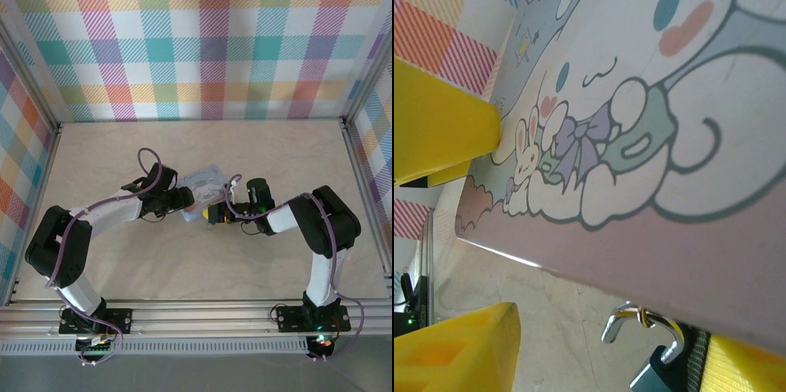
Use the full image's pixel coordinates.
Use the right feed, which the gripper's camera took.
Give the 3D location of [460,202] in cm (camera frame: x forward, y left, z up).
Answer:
(13.0, 5.2, -0.2)

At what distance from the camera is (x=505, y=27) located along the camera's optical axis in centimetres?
60.6

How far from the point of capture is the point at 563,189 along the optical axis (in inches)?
2.45

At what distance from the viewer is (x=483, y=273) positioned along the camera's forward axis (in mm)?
303

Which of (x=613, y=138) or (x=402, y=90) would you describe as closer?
(x=613, y=138)

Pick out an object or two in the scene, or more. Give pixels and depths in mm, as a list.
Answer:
- padlock (663, 370): 91 mm
- pale blue cartoon tin (728, 163): 33 mm

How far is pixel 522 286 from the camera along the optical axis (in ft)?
0.76

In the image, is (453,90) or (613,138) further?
(453,90)

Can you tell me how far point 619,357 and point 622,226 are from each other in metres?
0.11

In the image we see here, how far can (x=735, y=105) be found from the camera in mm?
35

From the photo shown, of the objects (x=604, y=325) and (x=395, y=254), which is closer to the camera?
(x=604, y=325)

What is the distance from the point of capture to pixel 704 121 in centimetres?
3.8

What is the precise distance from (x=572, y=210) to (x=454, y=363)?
3.8 centimetres

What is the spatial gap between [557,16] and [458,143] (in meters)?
0.05

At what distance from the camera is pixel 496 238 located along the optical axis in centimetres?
8.5

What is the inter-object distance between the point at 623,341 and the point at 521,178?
0.09m

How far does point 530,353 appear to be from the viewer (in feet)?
0.64

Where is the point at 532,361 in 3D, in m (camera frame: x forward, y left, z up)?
(0.191, 0.034, -0.099)
